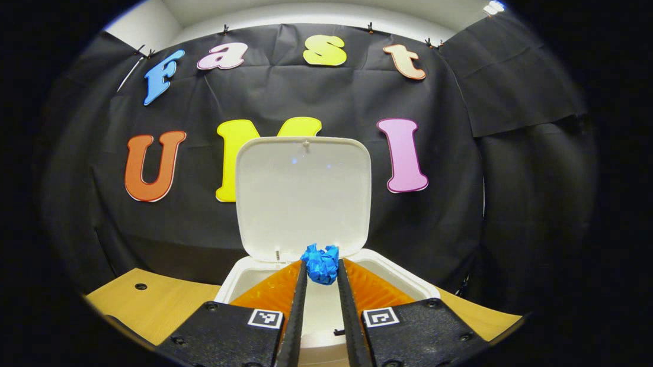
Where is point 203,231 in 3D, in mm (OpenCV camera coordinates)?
(-354, 158, 448)

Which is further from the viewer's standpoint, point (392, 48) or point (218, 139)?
point (392, 48)

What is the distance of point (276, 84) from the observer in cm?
55.8

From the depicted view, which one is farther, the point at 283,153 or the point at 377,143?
the point at 377,143

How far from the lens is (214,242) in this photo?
1.476 ft

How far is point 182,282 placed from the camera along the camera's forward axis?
40.2cm

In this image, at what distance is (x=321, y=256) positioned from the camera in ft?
0.488

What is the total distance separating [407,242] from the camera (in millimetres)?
601

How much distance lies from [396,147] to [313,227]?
47.8 centimetres

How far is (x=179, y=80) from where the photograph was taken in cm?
46.2

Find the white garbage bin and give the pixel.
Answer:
[420,285]

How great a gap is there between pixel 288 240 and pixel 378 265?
0.421ft

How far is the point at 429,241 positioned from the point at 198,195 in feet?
2.630

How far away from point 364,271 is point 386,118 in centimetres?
63.1

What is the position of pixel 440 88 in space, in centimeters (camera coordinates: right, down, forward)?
(53.5, -50.0, 65.9)

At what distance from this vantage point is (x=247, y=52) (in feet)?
1.776

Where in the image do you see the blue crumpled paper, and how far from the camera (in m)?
(320,263), 0.142 m

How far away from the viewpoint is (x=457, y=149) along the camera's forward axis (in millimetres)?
632

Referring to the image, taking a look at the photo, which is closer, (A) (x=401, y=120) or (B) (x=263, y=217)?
(B) (x=263, y=217)

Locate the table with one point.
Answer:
(153,308)
